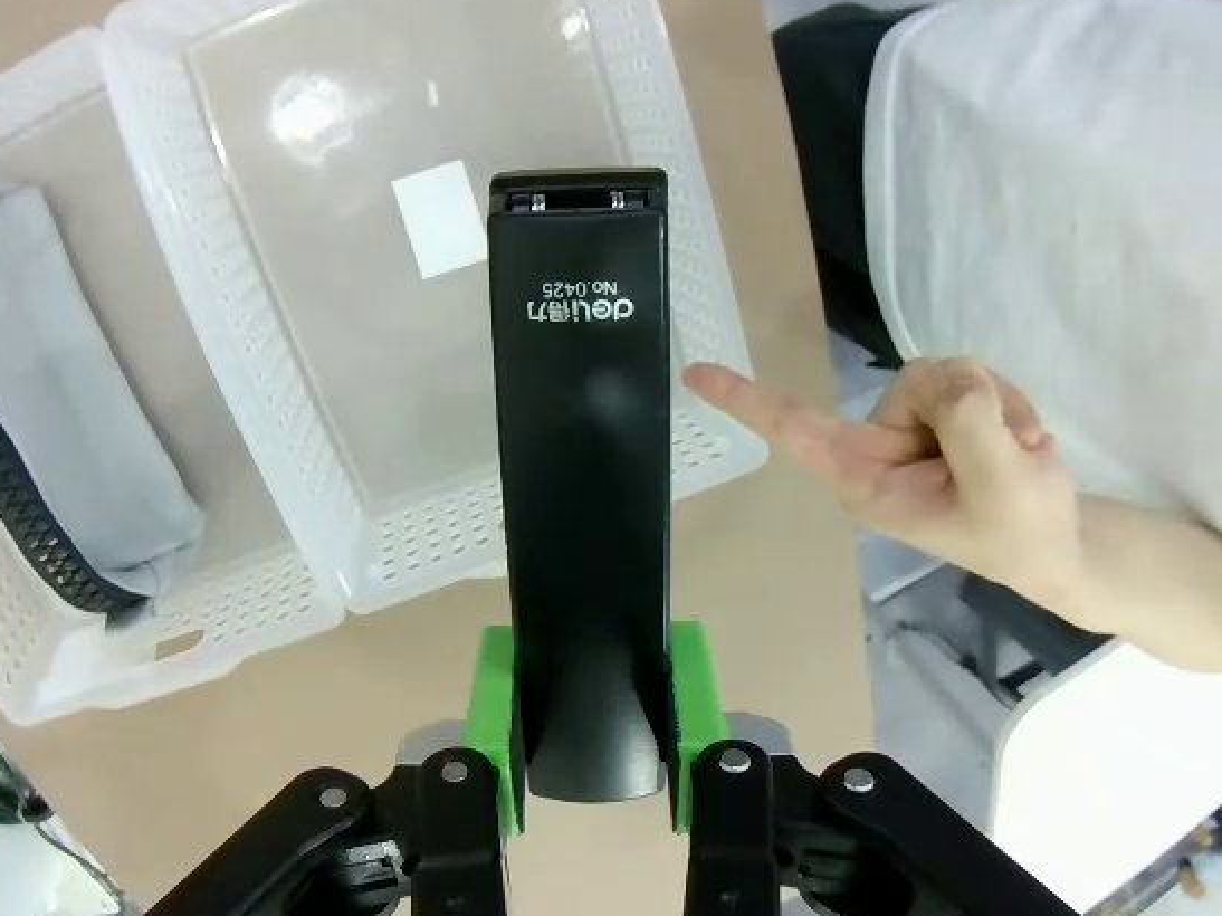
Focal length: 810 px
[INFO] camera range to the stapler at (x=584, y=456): 12.2 centimeters.
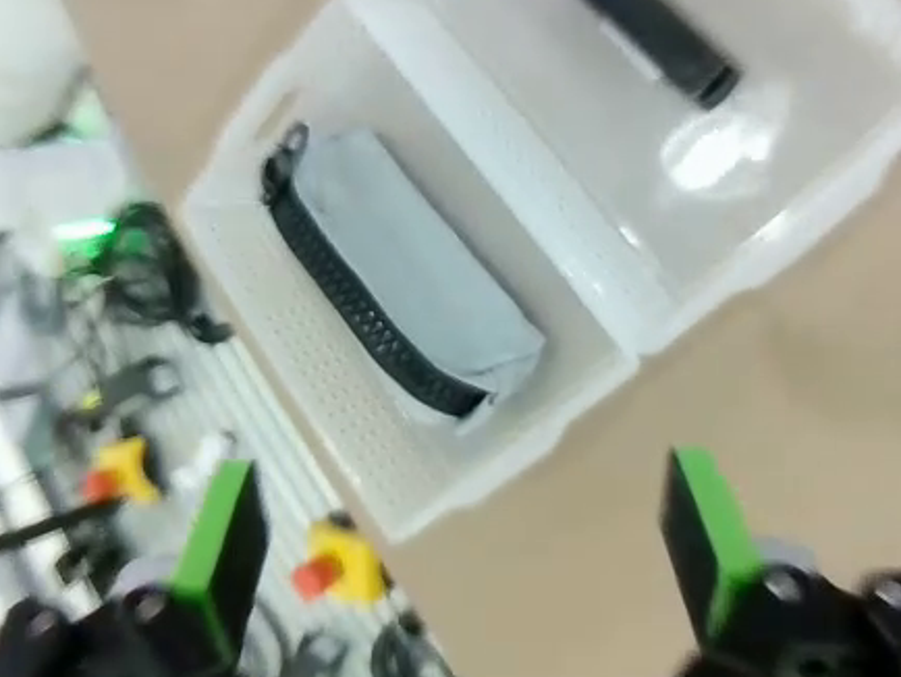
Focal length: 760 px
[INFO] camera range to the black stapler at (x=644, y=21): 38.9 centimeters.
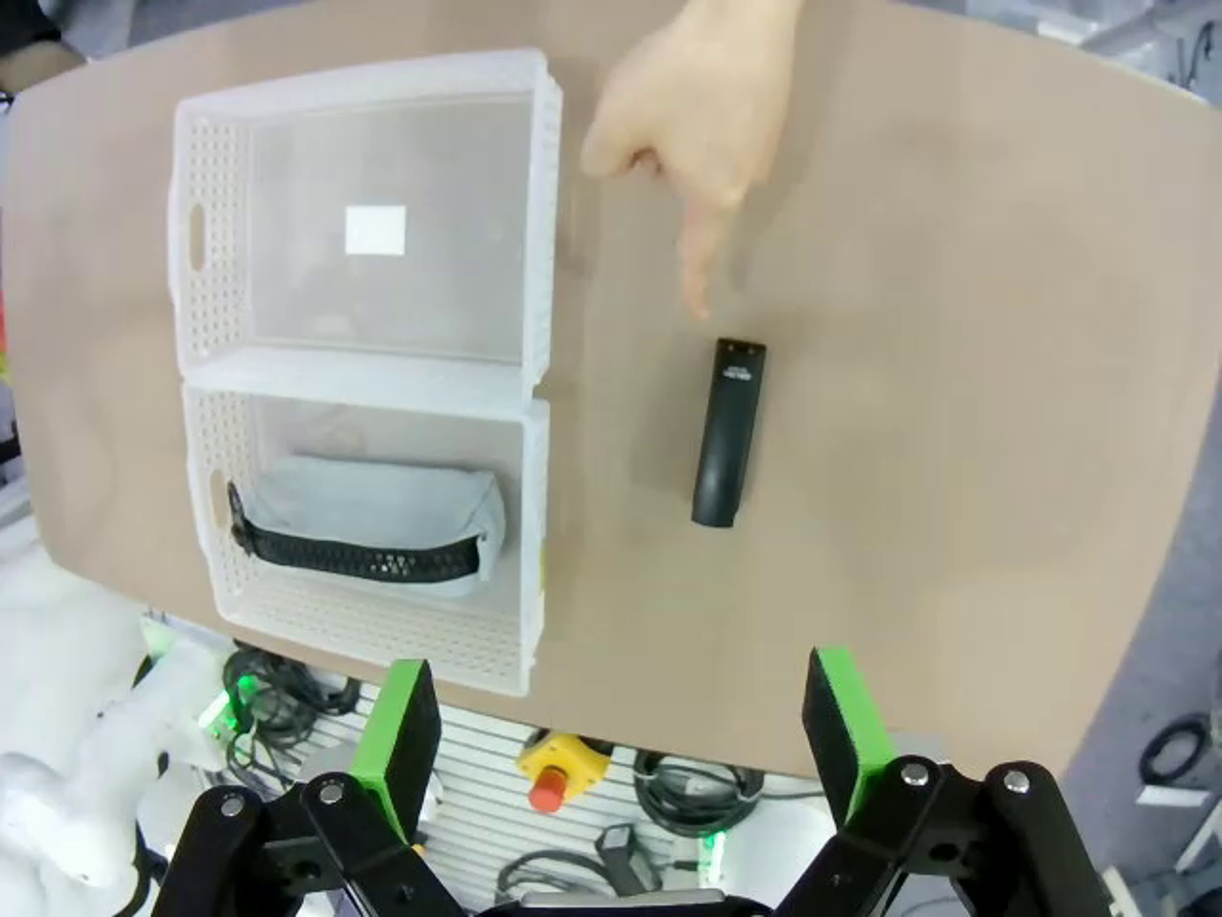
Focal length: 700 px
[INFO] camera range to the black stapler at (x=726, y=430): 41.8 centimeters.
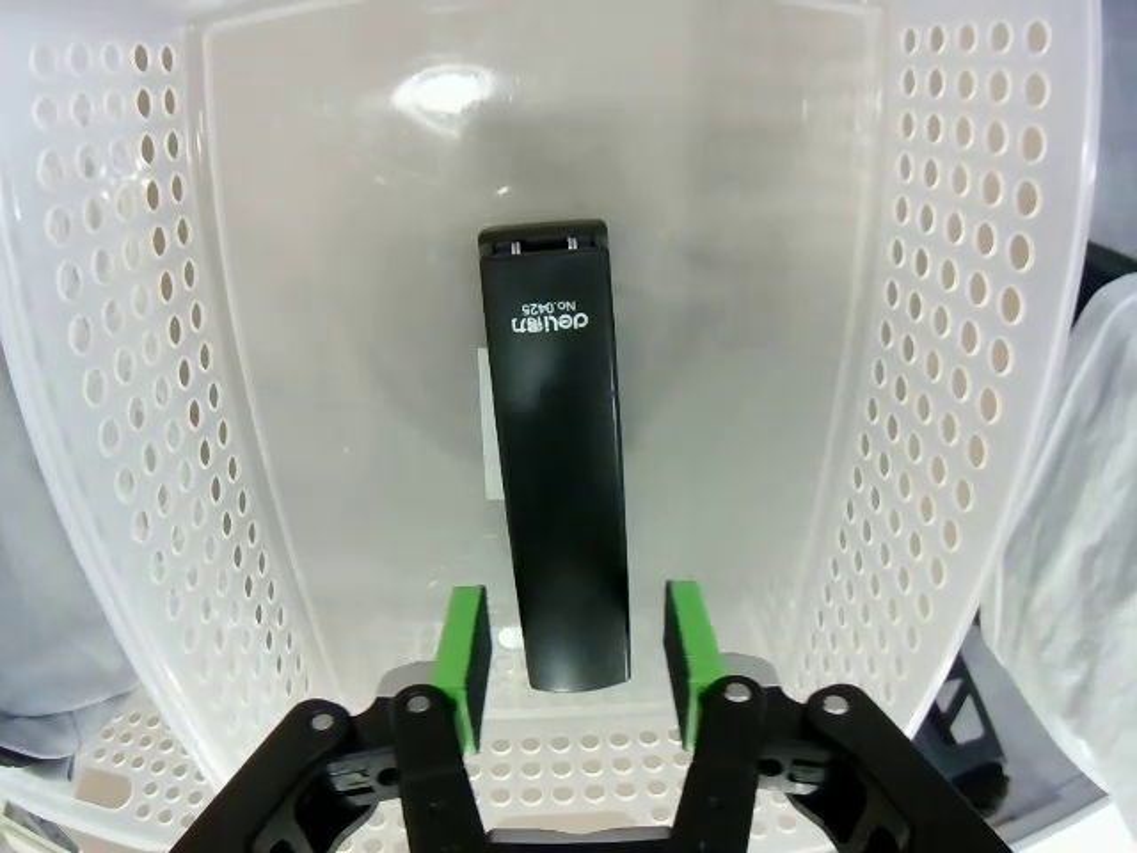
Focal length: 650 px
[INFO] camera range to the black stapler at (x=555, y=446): 14.1 centimeters.
